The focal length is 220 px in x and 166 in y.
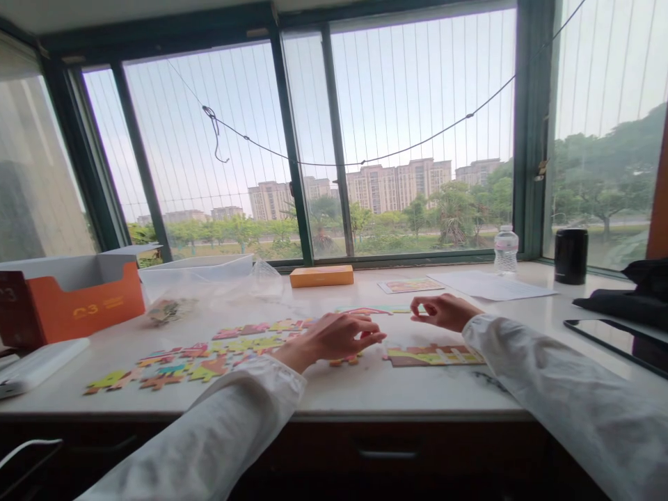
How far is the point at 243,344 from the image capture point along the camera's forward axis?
43.3 centimetres

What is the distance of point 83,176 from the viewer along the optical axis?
981mm

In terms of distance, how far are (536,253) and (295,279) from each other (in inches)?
40.77

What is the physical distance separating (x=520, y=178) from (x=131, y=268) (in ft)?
4.728

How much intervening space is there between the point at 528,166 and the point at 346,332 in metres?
1.128

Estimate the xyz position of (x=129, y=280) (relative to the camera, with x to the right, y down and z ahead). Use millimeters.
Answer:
(-564, 109, 617)

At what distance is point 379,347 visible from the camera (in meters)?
0.387

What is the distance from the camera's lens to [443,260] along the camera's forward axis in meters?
1.019

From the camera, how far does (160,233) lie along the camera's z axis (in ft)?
3.633

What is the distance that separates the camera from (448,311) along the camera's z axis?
0.381 meters

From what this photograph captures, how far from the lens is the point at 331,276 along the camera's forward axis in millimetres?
796

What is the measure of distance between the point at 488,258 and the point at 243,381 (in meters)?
1.071

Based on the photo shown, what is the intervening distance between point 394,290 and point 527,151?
0.929 meters

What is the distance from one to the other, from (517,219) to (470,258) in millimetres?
294

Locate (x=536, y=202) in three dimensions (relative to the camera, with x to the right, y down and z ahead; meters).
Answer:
(0.849, -0.268, 0.903)

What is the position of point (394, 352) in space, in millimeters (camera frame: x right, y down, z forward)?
(100, 222, 367)

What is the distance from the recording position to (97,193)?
3.267 ft

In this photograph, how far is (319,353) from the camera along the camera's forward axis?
33.0 cm
